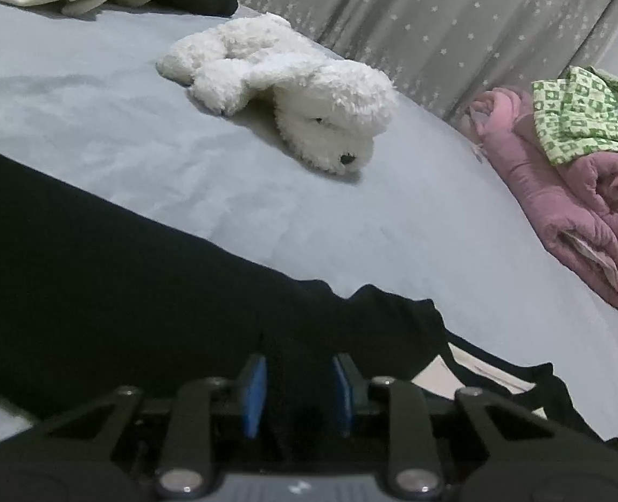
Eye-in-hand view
[INFO] 3D dist pixel column 370, row 185 to the bed at pixel column 98, row 115: 29.8 centimeters
[INFO] 3D dist the black garment at pixel column 34, row 255 to pixel column 260, row 138: 27.1 centimeters
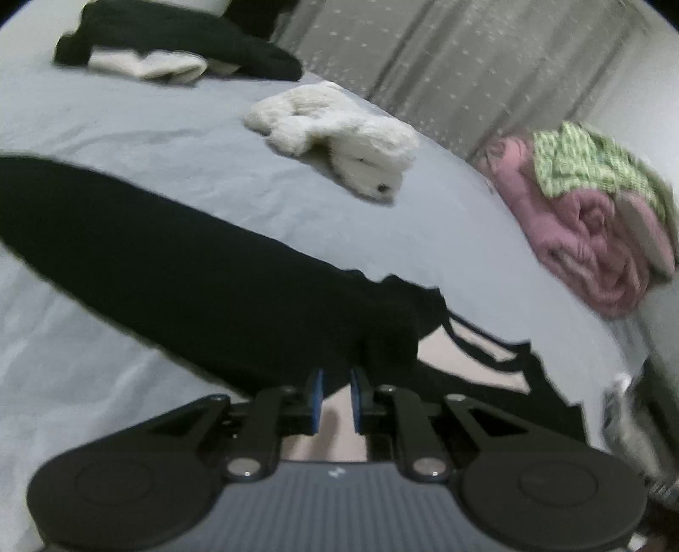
[INFO] 3D dist pixel column 406, row 240 to the pink quilt at pixel column 572, row 237: 68.4 centimeters
[INFO] 3D dist pixel column 537, row 227 to pixel column 243, row 347: 92.5 centimeters
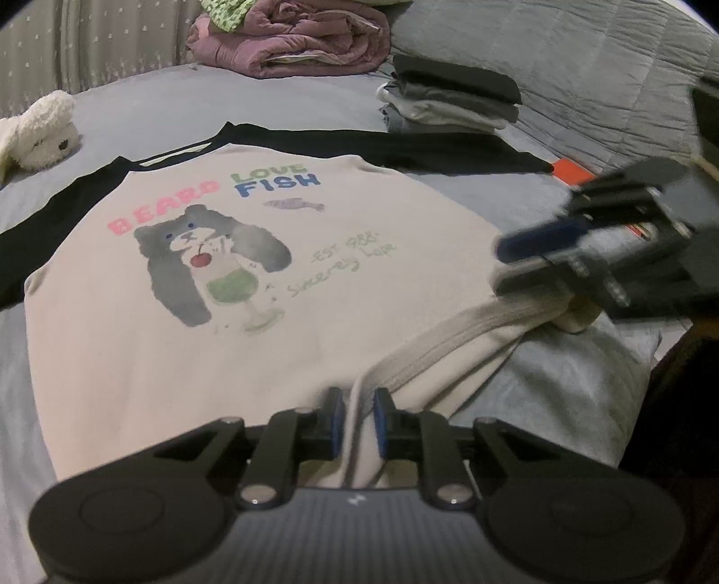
[INFO] 3D dist the ribbed bottom hem at pixel column 431, row 354 to the grey-blue bed sheet at pixel column 148, row 103: 77.2 centimeters
[INFO] 3D dist the cream sweatshirt at pixel column 188, row 359 to the mauve quilt at pixel column 292, row 40: 98.7 centimeters
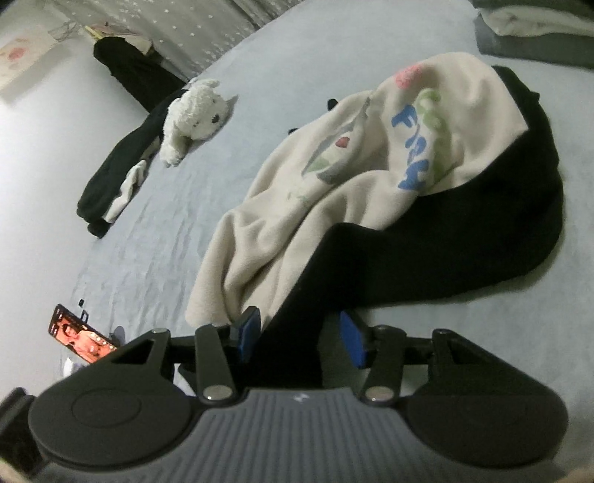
[INFO] 3D dist the cream sweatshirt at pixel column 356, row 156 to the phone at pixel column 80, row 338: 50.9 centimeters
[INFO] 3D dist pixel column 306, row 138 to the white plush toy at pixel column 196, row 115: 39.7 centimeters
